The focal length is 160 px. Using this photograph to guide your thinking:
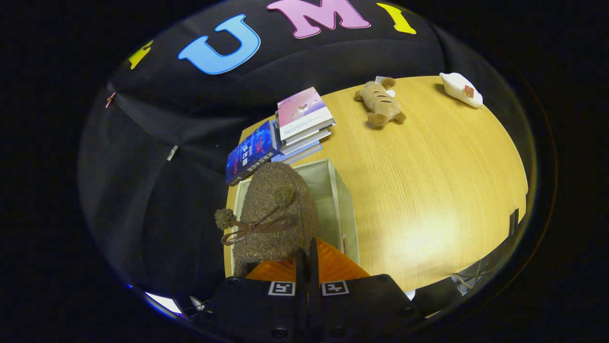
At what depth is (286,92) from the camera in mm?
637

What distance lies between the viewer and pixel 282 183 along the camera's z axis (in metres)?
0.154

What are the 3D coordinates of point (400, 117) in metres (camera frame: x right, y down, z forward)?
(0.276, -0.183, 0.369)

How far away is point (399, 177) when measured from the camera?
324 mm

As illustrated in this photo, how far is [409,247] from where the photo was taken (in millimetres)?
228

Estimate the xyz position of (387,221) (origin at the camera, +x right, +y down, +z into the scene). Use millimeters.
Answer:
(175, 119, 285)

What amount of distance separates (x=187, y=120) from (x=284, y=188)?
2.952 ft

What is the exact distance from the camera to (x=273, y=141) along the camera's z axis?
49.9cm

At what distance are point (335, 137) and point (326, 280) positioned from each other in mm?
462

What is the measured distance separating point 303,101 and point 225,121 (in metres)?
0.519

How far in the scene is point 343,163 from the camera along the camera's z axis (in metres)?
0.418

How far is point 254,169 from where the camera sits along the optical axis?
21.79 inches

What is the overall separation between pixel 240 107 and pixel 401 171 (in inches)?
29.81

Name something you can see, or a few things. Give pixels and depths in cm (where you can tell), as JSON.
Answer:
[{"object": "blue book", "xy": [250, 154], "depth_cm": 55.0}, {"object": "plush toy", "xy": [379, 105], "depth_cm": 38.2}, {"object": "white packet", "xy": [462, 88]}, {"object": "brown fuzzy shoe", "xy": [282, 210], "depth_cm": 13.3}, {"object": "open storage box", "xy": [340, 205], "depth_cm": 20.4}, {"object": "wooden table", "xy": [429, 191], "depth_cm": 26.8}]

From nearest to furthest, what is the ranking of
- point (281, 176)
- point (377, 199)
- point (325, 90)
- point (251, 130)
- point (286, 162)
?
1. point (281, 176)
2. point (377, 199)
3. point (286, 162)
4. point (325, 90)
5. point (251, 130)

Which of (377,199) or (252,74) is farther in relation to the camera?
(252,74)

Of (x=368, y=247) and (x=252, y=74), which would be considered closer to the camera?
(x=368, y=247)

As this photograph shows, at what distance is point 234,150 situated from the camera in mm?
652
